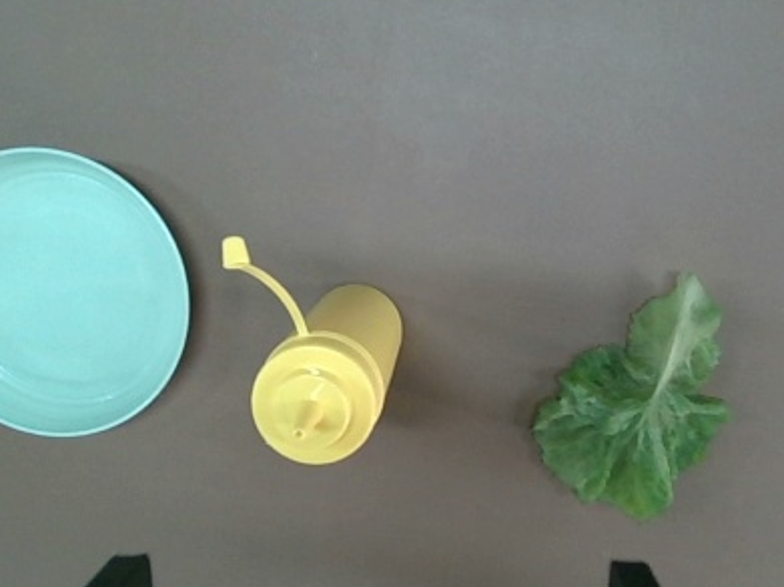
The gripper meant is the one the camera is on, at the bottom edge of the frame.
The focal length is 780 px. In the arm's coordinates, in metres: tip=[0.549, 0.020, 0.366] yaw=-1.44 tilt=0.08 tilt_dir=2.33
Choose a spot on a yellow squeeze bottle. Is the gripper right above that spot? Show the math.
Yellow squeeze bottle: at (319, 389)
Where the gripper would land: (452, 296)
Error right in the image ≈ -0.057 m
Error up in the image ≈ -0.017 m
Image right, in the arm's axes = (cos(yaw), sin(yaw)) = (cos(-1.44), sin(-1.44)) = (0.130, -0.991)
Image up, in the arm's axes = (-sin(yaw), cos(yaw)) = (0.991, 0.130)
Move = error right · image right + error up · image up = -0.057 · (0.130, -0.991) + (-0.017) · (0.991, 0.130) = (-0.024, 0.054) m
New position = tip + move = (0.549, 0.020) + (-0.024, 0.054) = (0.525, 0.074) m
Length of the move = √((-0.024)² + 0.054²) = 0.059 m
Lined up (within 0.02 m)? 0.059 ≥ 0.02, so no
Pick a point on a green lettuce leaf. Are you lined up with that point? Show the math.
Green lettuce leaf: at (626, 423)
Where the gripper would land: (452, 296)
Error right in the image ≈ 0.116 m
Error up in the image ≈ -0.084 m
Image right, in the arm's axes = (cos(yaw), sin(yaw)) = (cos(-1.44), sin(-1.44)) = (0.130, -0.991)
Image up, in the arm's axes = (-sin(yaw), cos(yaw)) = (0.991, 0.130)
Move = error right · image right + error up · image up = 0.116 · (0.130, -0.991) + (-0.084) · (0.991, 0.130) = (-0.068, -0.126) m
New position = tip + move = (0.549, 0.020) + (-0.068, -0.126) = (0.481, -0.106) m
Length of the move = √((-0.068)² + (-0.126)²) = 0.143 m
Lined up (within 0.02 m)? 0.143 ≥ 0.02, so no
